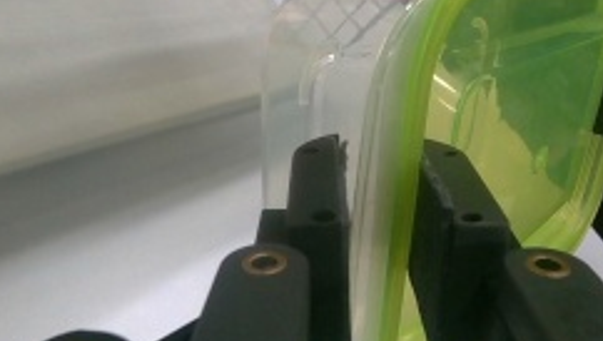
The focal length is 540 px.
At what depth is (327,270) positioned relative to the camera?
82 mm

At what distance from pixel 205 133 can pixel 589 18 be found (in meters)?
0.24

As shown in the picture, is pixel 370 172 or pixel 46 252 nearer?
pixel 370 172

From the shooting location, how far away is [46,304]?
0.826ft

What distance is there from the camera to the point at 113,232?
28.7 cm

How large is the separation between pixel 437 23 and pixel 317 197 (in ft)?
0.12

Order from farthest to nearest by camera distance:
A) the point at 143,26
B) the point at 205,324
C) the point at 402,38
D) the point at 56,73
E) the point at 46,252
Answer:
1. the point at 143,26
2. the point at 56,73
3. the point at 46,252
4. the point at 402,38
5. the point at 205,324

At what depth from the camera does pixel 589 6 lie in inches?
6.84

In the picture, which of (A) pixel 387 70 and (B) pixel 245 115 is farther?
(B) pixel 245 115

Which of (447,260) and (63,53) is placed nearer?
(447,260)

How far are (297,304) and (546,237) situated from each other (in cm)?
18.2

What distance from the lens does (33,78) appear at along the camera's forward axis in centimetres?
29.6

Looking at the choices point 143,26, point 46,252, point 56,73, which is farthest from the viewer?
point 143,26

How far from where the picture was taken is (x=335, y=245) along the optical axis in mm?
82

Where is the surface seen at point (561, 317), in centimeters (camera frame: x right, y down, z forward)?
(3.2, 1.8, 6.4)

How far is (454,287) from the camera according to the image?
82mm

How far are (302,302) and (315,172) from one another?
3.7cm

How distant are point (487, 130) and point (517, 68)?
23mm

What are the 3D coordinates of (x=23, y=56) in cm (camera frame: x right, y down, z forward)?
(-14.7, -6.1, 30.1)

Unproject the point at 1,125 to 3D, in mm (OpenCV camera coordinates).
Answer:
(-145, -21, 273)

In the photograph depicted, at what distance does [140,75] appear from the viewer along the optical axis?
1.095 feet

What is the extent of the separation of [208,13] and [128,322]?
0.743ft

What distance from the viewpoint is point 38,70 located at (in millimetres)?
300
